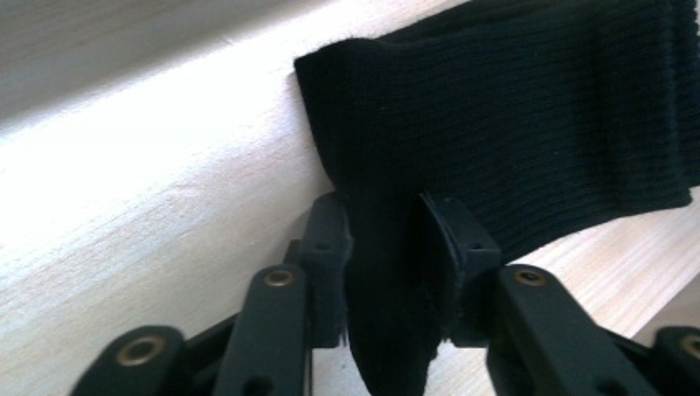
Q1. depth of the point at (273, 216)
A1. 10.7 cm

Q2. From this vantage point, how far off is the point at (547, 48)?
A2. 10.4 cm

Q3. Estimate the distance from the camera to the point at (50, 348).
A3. 9.0 cm

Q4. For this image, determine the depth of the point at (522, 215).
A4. 10.5 cm

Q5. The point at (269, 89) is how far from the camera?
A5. 10.5 cm

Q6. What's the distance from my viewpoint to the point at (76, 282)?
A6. 9.1 cm

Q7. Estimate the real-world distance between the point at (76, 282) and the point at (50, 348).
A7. 1.7 cm

